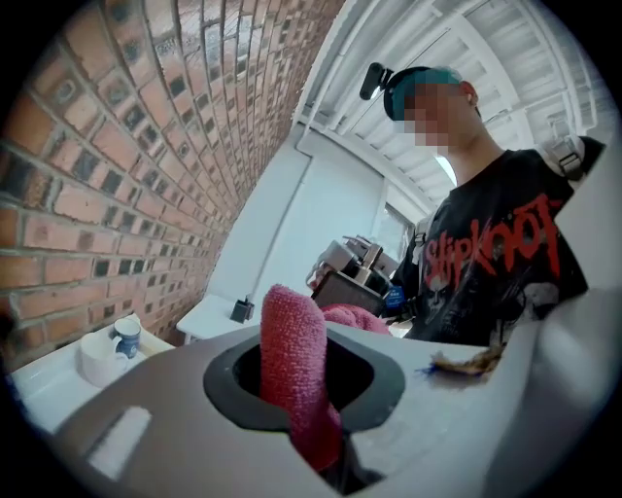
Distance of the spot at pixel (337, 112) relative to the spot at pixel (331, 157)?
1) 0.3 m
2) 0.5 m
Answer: 2
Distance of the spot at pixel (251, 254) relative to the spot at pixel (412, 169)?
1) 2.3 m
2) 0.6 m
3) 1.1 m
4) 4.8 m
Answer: 1
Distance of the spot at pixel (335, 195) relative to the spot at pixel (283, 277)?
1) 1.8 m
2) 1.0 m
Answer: 2
